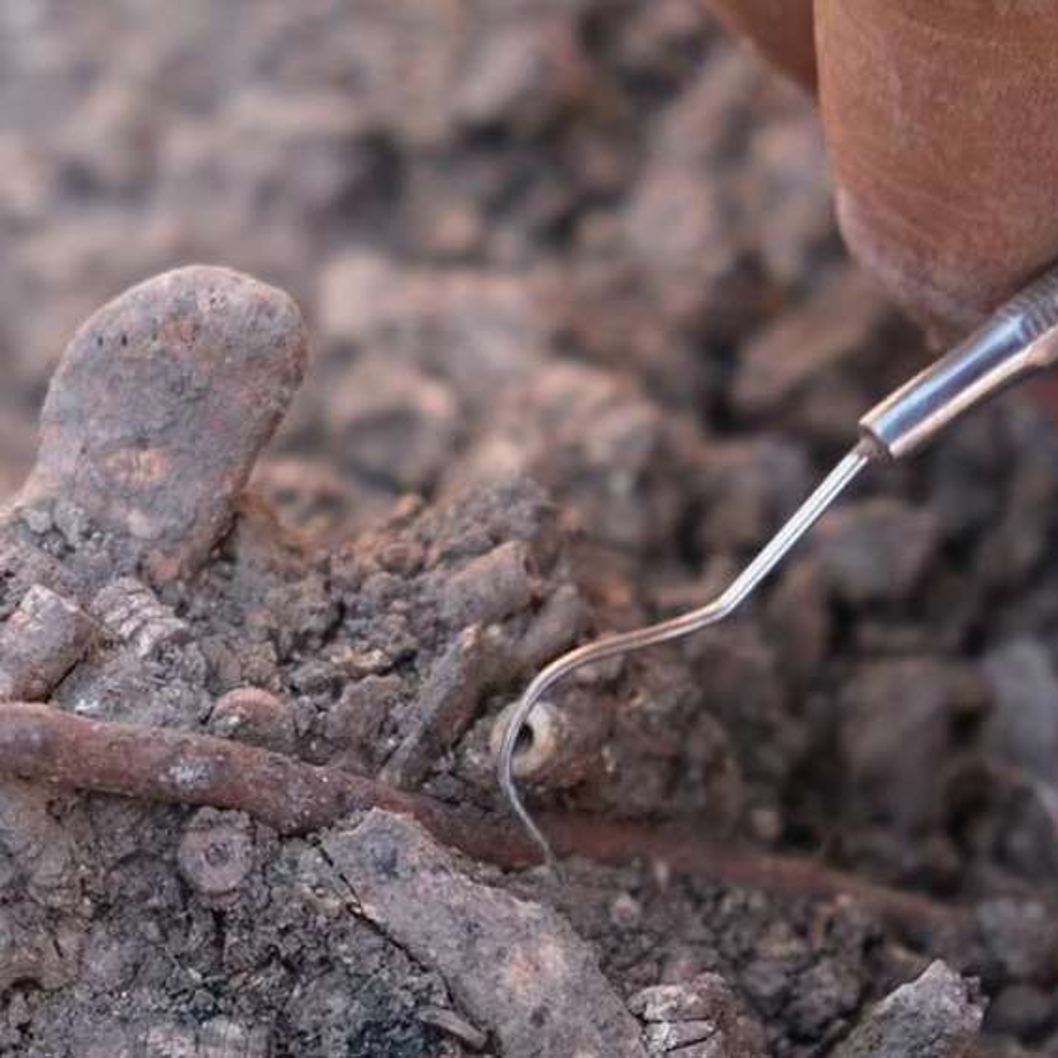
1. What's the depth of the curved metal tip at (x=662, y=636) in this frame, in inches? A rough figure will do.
roughly 8 inches
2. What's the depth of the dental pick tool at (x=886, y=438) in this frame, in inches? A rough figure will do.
roughly 8 inches
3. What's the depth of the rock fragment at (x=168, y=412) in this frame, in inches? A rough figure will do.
roughly 8 inches
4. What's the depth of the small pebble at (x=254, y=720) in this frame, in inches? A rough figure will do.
roughly 7 inches
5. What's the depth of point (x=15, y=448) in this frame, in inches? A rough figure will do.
roughly 10 inches
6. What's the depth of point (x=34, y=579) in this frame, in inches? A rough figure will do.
roughly 8 inches
